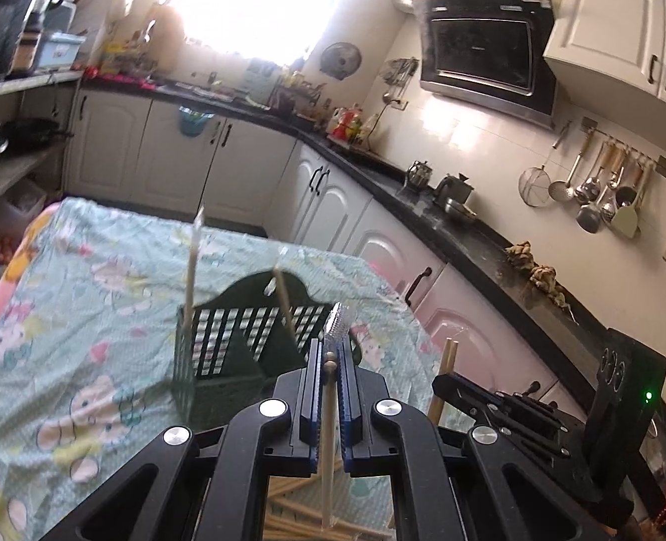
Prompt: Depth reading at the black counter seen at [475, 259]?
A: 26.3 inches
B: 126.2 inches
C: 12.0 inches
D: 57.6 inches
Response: A

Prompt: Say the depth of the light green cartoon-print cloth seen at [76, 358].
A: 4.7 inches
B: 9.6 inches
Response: B

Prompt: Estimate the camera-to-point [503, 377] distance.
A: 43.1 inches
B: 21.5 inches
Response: B

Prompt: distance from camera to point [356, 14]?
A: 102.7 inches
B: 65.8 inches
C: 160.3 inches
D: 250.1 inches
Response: B

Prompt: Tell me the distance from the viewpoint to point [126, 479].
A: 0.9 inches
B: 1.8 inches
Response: B

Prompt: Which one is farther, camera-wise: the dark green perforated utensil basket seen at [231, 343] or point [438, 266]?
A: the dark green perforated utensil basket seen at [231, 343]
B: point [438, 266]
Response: B

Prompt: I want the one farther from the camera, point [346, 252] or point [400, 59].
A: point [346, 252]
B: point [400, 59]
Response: B

